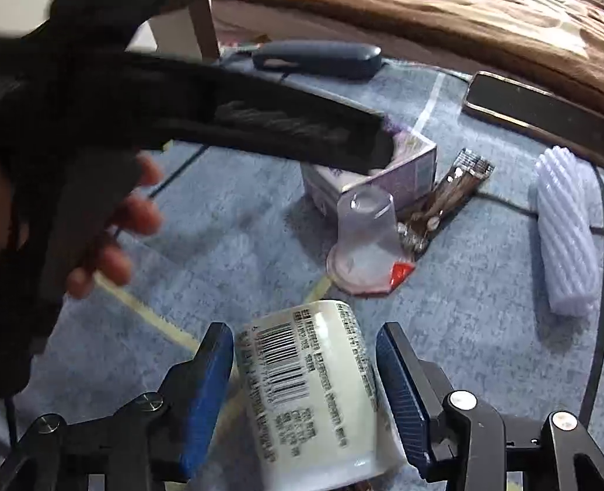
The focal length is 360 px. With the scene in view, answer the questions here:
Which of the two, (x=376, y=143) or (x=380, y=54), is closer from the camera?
(x=376, y=143)

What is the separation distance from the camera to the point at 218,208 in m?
0.24

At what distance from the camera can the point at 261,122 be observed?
0.08 m

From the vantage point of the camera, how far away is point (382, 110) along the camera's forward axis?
11.24 inches

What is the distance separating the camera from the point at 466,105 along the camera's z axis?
27.4 centimetres

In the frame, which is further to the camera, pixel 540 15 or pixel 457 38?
pixel 540 15

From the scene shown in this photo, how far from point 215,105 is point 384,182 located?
0.431ft

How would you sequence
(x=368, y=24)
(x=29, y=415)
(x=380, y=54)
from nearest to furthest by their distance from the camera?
(x=29, y=415) → (x=380, y=54) → (x=368, y=24)

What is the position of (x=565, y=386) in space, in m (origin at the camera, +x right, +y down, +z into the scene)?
(0.127, 0.068, 0.129)

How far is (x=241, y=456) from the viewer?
137 mm

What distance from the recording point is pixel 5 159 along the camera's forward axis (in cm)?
5.8

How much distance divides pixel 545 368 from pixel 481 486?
12.3cm

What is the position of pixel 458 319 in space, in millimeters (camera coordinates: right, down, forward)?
(77, 36, 164)

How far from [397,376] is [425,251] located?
0.11 m

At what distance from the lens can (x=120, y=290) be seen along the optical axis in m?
0.20

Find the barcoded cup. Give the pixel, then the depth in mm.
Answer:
(310, 394), 101 mm

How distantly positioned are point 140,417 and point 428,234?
16.9 cm

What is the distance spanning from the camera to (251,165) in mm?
262
